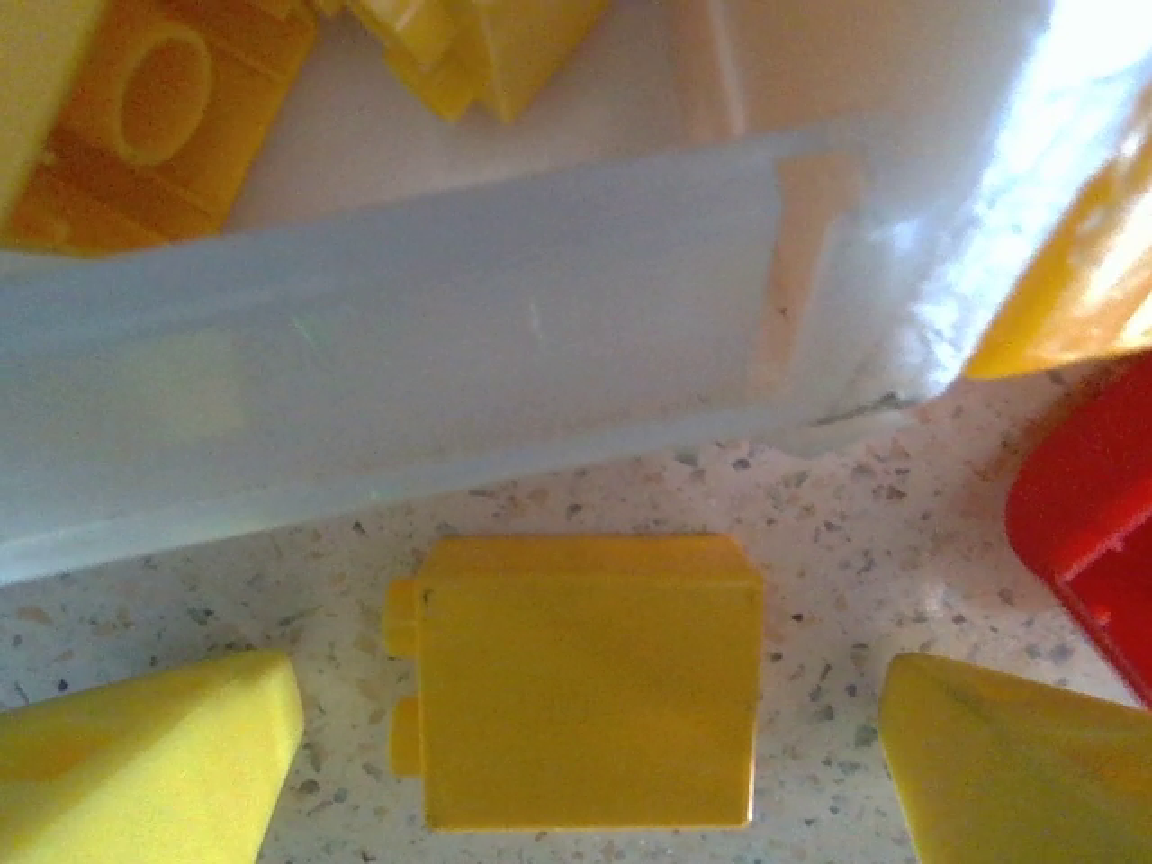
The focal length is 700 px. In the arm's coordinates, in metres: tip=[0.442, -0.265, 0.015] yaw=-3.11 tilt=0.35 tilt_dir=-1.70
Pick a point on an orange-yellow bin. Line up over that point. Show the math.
Orange-yellow bin: pixel (1082, 270)
Going straight down, the gripper lands at: (585, 688)
Gap right in the image ≈ 0.030 m
Gap up in the image ≈ 0.050 m
Image right, in the arm's axes = (cos(yaw), sin(yaw)) = (cos(-3.11), sin(-3.11)) = (-1.000, -0.032)
Image up, in the arm's axes = (-sin(yaw), cos(yaw)) = (0.032, -1.000)
Move = gap right × image right + gap up × image up = 0.030 × (-1.000, -0.032) + 0.050 × (0.032, -1.000) = (-0.028, -0.051) m
Target = tip + move = (0.442, -0.265) + (-0.028, -0.051) = (0.414, -0.316) m
Length of the move = √((-0.028)² + (-0.051)²) = 0.058 m
Already lined up (within 0.02 m)? 0.058 ≥ 0.02, so no
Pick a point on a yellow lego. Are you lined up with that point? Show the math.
Yellow lego: pixel (576, 681)
Going straight down, the gripper lands at: (585, 688)
Gap right in the image ≈ -0.002 m
Gap up in the image ≈ 0.008 m
Image right, in the arm's axes = (cos(yaw), sin(yaw)) = (cos(-3.11), sin(-3.11)) = (-1.000, -0.032)
Image up, in the arm's axes = (-sin(yaw), cos(yaw)) = (0.032, -1.000)
Move = gap right × image right + gap up × image up = -0.002 × (-1.000, -0.032) + 0.008 × (0.032, -1.000) = (0.002, -0.008) m
Target = tip + move = (0.442, -0.265) + (0.002, -0.008) = (0.444, -0.273) m
Length of the move = √(0.002² + (-0.008)²) = 0.008 m
Lined up (within 0.02 m)? 0.008 < 0.02, so yes
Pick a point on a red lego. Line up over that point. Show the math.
Red lego: pixel (1089, 522)
Going straight down, the gripper lands at: (585, 688)
Gap right in the image ≈ 0.053 m
Gap up in the image ≈ 0.026 m
Image right, in the arm's axes = (cos(yaw), sin(yaw)) = (cos(-3.11), sin(-3.11)) = (-1.000, -0.032)
Image up, in the arm's axes = (-sin(yaw), cos(yaw)) = (0.032, -1.000)
Move = gap right × image right + gap up × image up = 0.053 × (-1.000, -0.032) + 0.026 × (0.032, -1.000) = (-0.052, -0.028) m
Target = tip + move = (0.442, -0.265) + (-0.052, -0.028) = (0.390, -0.293) m
Length of the move = √((-0.052)² + (-0.028)²) = 0.059 m
Already lined up (within 0.02 m)? 0.059 ≥ 0.02, so no
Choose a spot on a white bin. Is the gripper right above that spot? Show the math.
White bin: pixel (450, 342)
Going straight down, the gripper lands at: (585, 688)
Gap right in the image ≈ -0.011 m
Gap up in the image ≈ 0.045 m
Image right, in the arm's axes = (cos(yaw), sin(yaw)) = (cos(-3.11), sin(-3.11)) = (-1.000, -0.032)
Image up, in the arm's axes = (-sin(yaw), cos(yaw)) = (0.032, -1.000)
Move = gap right × image right + gap up × image up = -0.011 × (-1.000, -0.032) + 0.045 × (0.032, -1.000) = (0.012, -0.045) m
Target = tip + move = (0.442, -0.265) + (0.012, -0.045) = (0.454, -0.310) m
Length of the move = √(0.012² + (-0.045)²) = 0.047 m
Lined up (within 0.02 m)? 0.047 ≥ 0.02, so no
